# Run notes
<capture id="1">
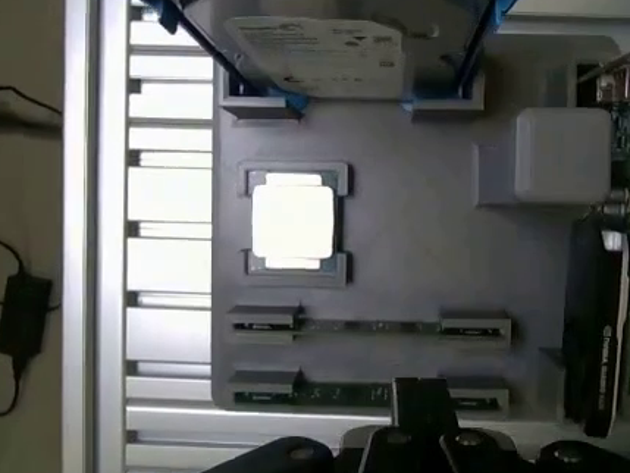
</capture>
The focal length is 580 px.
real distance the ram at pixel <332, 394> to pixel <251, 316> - 0.063 m
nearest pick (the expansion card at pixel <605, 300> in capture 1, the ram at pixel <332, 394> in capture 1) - The expansion card
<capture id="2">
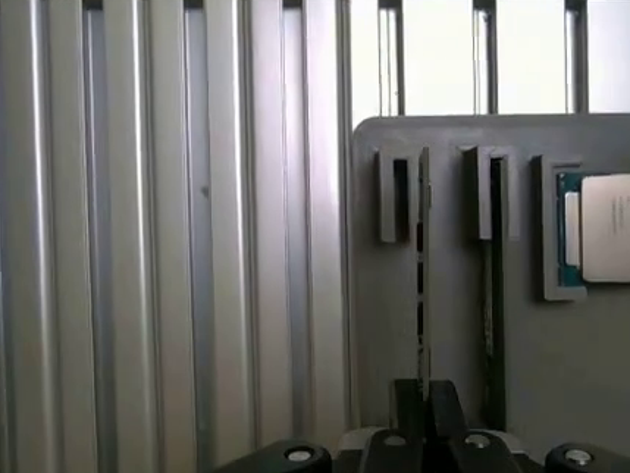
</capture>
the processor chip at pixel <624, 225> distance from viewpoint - 0.212 m
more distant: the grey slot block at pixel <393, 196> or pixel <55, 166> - Pixel <55, 166>
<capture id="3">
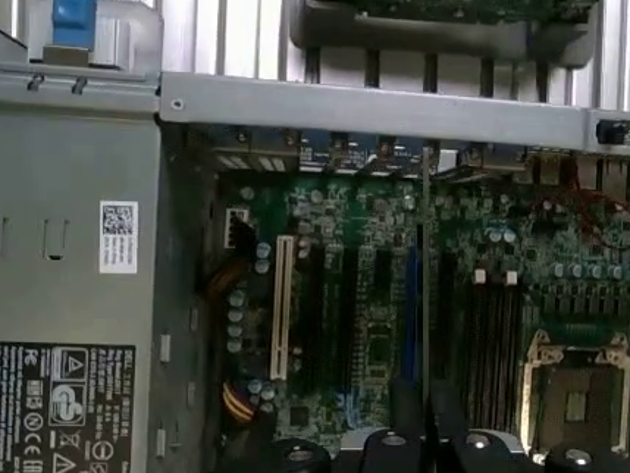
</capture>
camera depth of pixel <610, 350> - 0.375 m
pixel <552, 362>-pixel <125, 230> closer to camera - Pixel <125, 230>
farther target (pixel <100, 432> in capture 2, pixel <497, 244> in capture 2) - Pixel <100, 432> in capture 2
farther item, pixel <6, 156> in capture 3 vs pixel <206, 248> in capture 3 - Pixel <206, 248> in capture 3
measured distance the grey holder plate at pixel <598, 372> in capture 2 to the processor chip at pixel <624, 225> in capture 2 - 0.063 m
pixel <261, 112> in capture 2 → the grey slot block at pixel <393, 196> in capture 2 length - 0.068 m
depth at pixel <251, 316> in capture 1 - 0.299 m
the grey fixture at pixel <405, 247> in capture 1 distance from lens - 0.308 m
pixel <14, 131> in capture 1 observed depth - 0.594 m
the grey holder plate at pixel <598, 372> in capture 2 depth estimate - 0.228 m
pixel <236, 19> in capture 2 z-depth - 0.240 m
